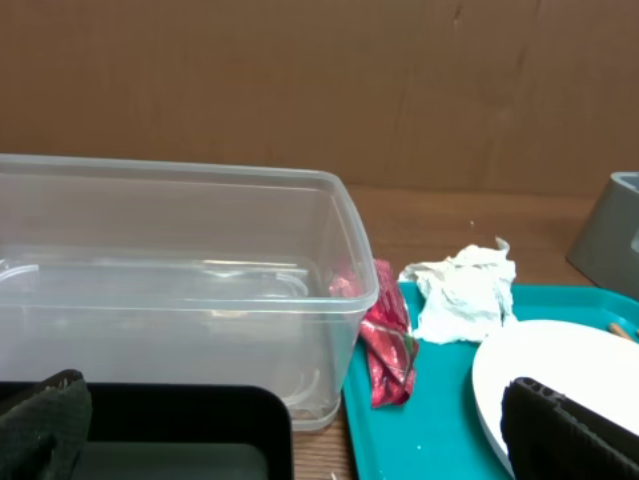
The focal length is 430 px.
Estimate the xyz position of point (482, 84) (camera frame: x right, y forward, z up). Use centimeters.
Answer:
(21.1, 57.1, 20.2)

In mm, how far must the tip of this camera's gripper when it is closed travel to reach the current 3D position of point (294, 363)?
151

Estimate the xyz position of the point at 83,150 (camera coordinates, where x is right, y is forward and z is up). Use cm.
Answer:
(-31.5, 55.8, 12.0)

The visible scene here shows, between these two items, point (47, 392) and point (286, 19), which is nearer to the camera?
point (47, 392)

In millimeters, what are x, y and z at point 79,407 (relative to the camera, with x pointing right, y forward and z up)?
(-51, 88, -35)

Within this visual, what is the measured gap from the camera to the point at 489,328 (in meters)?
0.358

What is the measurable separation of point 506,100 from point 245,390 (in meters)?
0.528

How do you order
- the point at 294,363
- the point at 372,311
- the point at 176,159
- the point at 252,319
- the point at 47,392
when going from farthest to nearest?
the point at 176,159, the point at 372,311, the point at 294,363, the point at 252,319, the point at 47,392

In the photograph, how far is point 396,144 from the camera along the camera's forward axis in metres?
0.602

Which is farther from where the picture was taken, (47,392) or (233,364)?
(233,364)

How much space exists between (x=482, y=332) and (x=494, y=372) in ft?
0.137

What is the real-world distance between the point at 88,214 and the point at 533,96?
22.07 inches

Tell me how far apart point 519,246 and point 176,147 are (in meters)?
0.454

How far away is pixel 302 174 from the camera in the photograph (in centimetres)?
36.7

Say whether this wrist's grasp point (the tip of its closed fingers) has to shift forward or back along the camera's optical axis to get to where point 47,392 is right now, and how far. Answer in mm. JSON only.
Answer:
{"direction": "back", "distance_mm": 17}

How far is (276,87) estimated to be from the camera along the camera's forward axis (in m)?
0.544

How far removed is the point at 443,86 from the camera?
0.566 meters

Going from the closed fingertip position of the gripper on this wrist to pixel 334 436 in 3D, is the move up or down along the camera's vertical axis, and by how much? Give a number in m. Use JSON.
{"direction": "down", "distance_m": 0.091}

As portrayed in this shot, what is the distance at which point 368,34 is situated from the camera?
1.716ft

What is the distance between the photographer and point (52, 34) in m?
0.484

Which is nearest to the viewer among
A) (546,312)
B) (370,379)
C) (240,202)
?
(370,379)

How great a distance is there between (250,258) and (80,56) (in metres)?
0.333

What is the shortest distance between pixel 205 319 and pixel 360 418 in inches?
5.05

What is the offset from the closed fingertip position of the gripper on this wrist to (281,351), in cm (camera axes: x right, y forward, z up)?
(-1.5, 14.1, -2.7)

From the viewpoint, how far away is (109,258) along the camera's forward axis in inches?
15.50

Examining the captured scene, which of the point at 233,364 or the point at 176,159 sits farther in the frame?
the point at 176,159

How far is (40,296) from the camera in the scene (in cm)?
20.4
